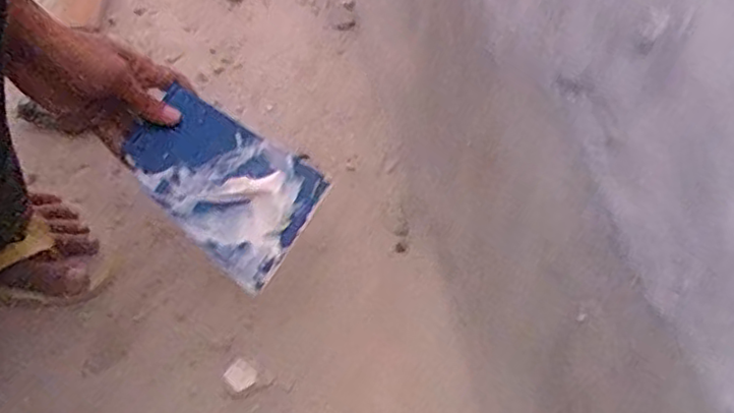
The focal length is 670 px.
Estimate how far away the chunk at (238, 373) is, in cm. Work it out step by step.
Opposite edges: (229, 387), (253, 366)
Real size ≈ 2.6 cm
Size in the image = √((253 − 229)² + (387 − 366)²) = 32 px
Depth = focal length × real size ÷ size in the image = 670 × 2.6 ÷ 32 = 54.4 cm
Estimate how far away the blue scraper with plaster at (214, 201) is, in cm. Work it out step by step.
Opposite edges: (132, 128), (297, 238)
Real size ≈ 15.0 cm
Size in the image = √((297 − 132)² + (238 − 128)²) = 198 px
Depth = focal length × real size ÷ size in the image = 670 × 15.0 ÷ 198 = 50.8 cm
